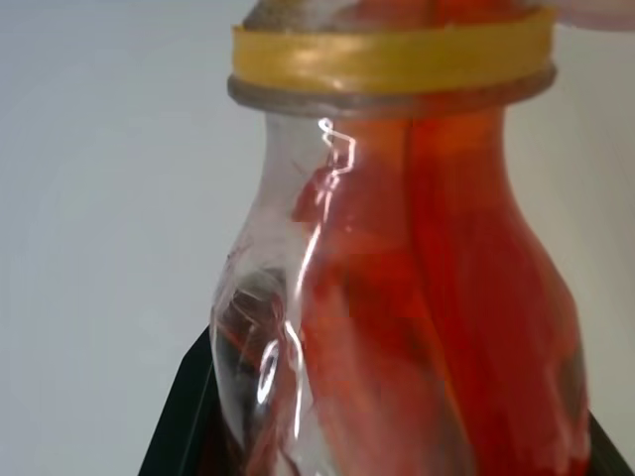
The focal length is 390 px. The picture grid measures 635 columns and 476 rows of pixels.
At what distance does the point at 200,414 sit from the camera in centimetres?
6.1

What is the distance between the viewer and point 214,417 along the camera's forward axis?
0.065 m

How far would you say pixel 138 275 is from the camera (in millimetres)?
279

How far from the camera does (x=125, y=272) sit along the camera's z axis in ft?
0.913

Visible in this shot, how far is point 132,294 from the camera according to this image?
0.916ft

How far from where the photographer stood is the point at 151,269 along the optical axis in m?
0.279

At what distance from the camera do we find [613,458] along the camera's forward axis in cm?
6.7

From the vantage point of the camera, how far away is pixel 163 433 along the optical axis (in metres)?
0.058

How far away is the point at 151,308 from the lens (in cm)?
28.0
